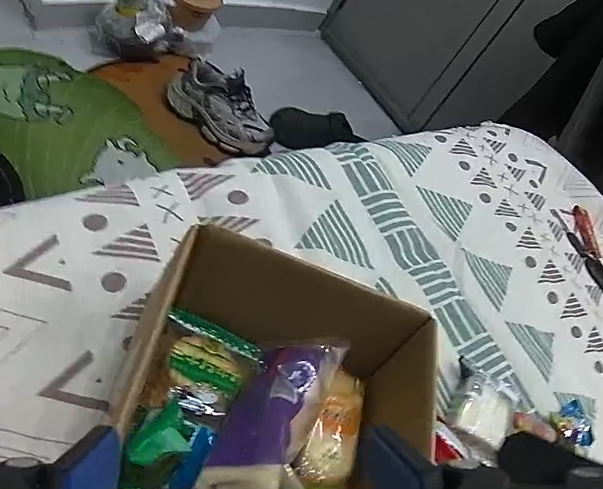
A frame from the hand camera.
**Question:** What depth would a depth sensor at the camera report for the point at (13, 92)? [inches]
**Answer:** 40.8 inches

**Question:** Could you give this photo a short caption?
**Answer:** Packaged snacks in a cardboard box

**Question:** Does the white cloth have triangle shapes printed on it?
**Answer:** Yes, there are striped triangles in its pattern.

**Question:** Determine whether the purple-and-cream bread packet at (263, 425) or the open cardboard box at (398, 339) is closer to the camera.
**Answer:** the purple-and-cream bread packet

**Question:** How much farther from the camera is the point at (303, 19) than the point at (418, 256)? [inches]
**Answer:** 45.9 inches

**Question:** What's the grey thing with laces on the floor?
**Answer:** A sneaker

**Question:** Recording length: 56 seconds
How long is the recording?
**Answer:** 56 seconds

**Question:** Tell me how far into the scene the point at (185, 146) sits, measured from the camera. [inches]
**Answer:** 44.5 inches

